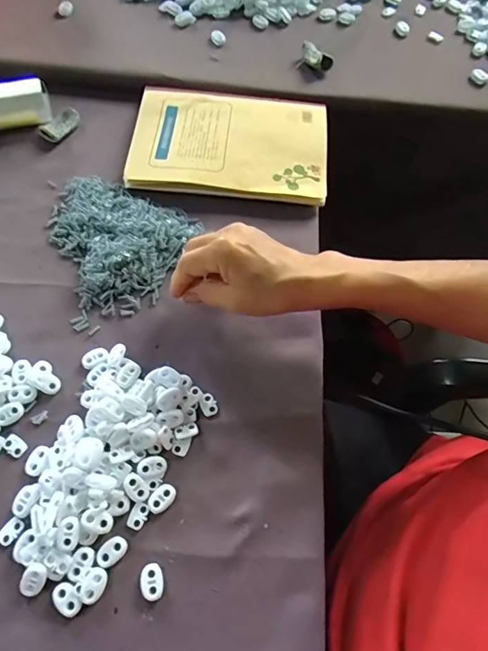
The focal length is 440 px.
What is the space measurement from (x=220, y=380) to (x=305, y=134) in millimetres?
293

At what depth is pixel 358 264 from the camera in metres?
0.340

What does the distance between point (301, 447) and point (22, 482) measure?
215 mm

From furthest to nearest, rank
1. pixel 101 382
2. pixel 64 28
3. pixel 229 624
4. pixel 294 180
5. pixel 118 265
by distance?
1. pixel 64 28
2. pixel 294 180
3. pixel 118 265
4. pixel 101 382
5. pixel 229 624

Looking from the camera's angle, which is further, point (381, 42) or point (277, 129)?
point (381, 42)

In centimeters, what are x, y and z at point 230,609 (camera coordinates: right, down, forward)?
(-0.9, 19.8, 31.0)

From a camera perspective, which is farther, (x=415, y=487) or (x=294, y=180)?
(x=294, y=180)

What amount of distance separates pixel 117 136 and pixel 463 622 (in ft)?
1.755

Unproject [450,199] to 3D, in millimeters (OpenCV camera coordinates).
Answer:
(323, -198, 691)

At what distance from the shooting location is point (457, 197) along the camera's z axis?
0.681 metres

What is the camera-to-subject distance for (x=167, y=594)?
12.28 inches

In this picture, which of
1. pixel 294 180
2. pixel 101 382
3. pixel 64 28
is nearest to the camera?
pixel 101 382

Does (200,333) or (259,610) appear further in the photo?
(200,333)

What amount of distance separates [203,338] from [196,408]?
6.4cm

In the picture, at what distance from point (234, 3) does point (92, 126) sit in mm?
259

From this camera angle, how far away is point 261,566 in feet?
1.053

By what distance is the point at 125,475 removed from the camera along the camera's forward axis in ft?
1.105

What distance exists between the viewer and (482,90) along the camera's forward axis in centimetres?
53.7

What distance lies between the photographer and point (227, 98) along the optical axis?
1.667ft

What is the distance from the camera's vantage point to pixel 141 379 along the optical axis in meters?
0.369

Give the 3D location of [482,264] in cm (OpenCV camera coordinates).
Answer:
(17.6, -4.5, 32.6)

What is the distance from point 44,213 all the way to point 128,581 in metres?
0.345

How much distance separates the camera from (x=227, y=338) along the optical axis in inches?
15.64
